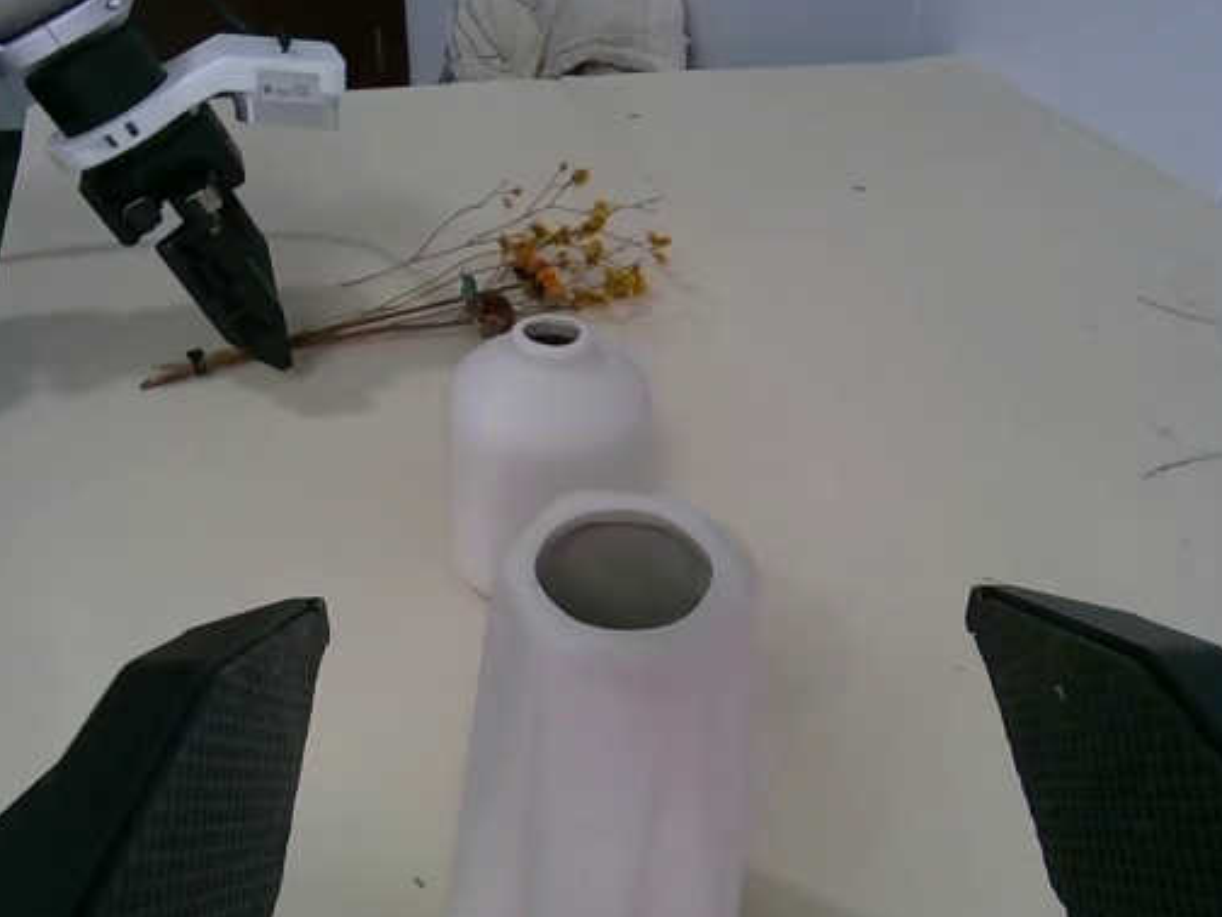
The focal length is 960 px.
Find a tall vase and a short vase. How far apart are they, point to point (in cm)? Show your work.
Tall vase: at (600, 806), depth ≈ 17.5 cm
Short vase: at (549, 442), depth ≈ 30.1 cm
Difference across the image ≈ 8.0 cm
Depth difference = 30.1 − 17.5 = 12.6 cm
Straight-line distance = √(difference across the image² + depth difference²) = √(8.0² + 12.6²) = 14.9 cm
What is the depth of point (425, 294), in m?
0.504
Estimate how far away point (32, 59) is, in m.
0.351
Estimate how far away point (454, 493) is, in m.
0.338
